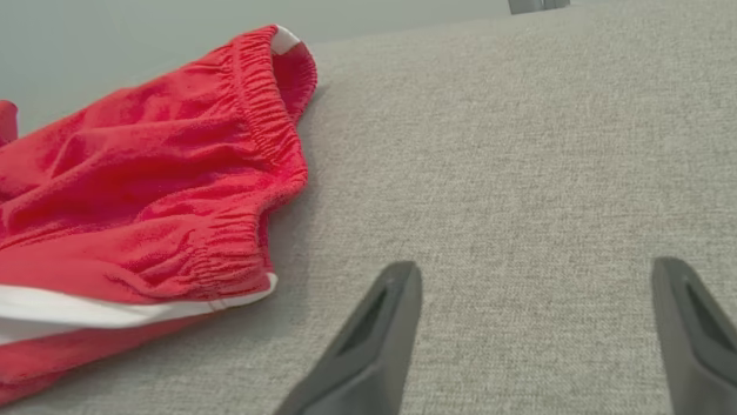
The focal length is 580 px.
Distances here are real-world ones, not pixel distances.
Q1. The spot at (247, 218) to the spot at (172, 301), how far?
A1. 35 mm.

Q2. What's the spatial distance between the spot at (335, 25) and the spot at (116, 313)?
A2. 633 mm.

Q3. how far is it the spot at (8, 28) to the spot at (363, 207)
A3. 955 mm.

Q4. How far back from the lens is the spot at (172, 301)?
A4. 202 mm.

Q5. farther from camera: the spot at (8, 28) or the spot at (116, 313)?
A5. The spot at (8, 28).

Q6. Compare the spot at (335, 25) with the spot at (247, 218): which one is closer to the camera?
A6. The spot at (247, 218).

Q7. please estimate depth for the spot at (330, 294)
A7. 208 mm.

